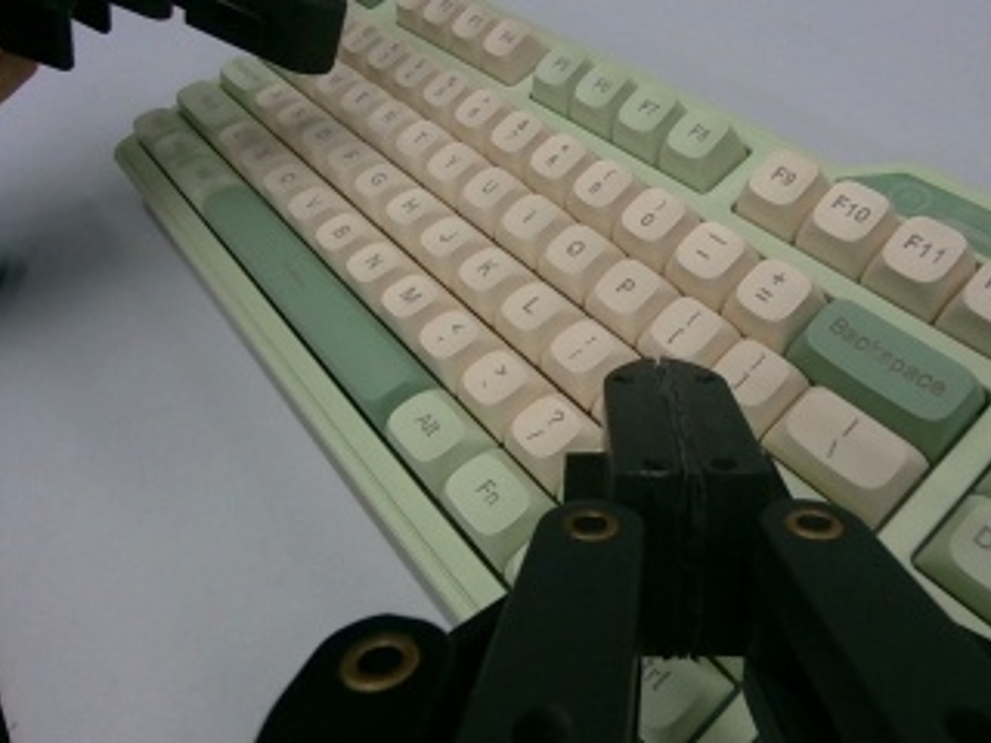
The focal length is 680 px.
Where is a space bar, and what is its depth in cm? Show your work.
Pixel: (379, 376)
Edge pixels: (286, 320), (336, 279)
Size in the image = √((336 - 286)² + (320 - 279)²) = 65 px
True size ≈ 1.7 cm
Depth = focal length · true size / size in the image = 680 · 1.7 / 65 = 17.8 cm
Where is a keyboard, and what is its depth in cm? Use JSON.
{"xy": [475, 221], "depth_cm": 19.1}
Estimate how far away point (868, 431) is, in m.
0.129
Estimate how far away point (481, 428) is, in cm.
15.4
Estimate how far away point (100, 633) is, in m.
0.167
